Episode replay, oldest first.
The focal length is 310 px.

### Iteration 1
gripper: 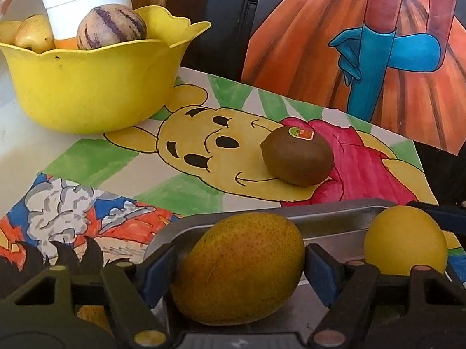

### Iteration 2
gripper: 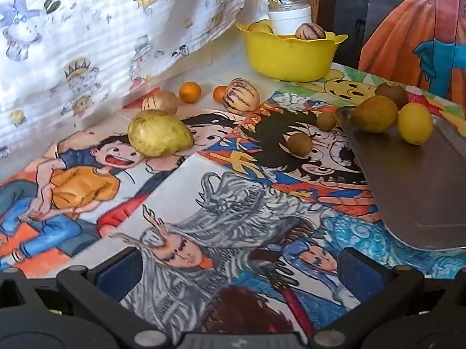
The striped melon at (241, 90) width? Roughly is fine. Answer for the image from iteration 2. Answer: 51 mm
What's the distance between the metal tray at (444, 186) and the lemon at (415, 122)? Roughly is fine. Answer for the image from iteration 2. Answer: 99 mm
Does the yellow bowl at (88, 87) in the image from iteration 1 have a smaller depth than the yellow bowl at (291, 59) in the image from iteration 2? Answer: yep
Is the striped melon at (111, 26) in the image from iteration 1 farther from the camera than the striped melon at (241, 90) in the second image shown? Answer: nope
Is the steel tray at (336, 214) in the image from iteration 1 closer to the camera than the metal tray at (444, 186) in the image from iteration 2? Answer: yep
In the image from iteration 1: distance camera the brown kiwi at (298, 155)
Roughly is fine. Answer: 246 mm
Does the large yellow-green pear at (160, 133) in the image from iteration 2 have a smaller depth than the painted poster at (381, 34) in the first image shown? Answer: yep
